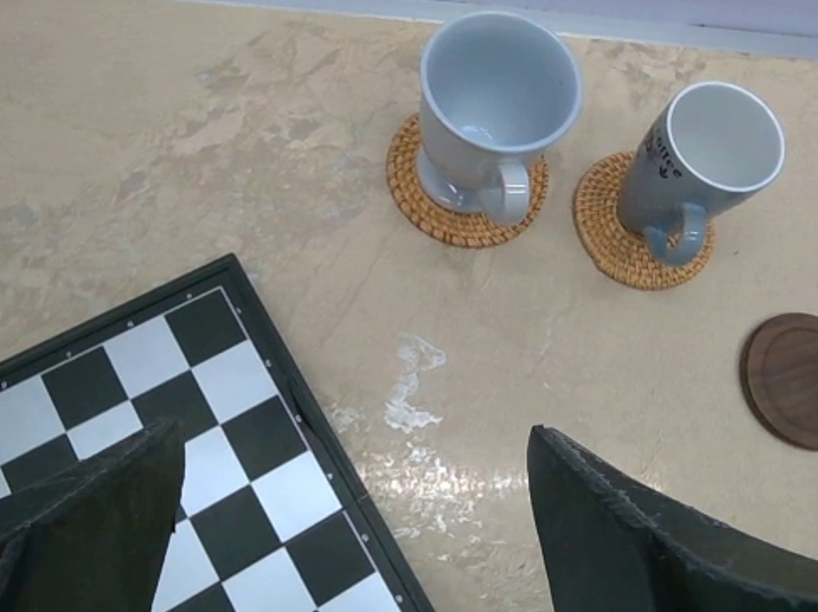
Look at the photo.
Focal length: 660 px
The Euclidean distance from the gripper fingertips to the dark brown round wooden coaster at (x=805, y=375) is 38 cm.
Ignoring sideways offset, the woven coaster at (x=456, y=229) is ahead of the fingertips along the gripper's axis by 25 cm.
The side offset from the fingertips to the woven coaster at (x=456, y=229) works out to 5 cm right.
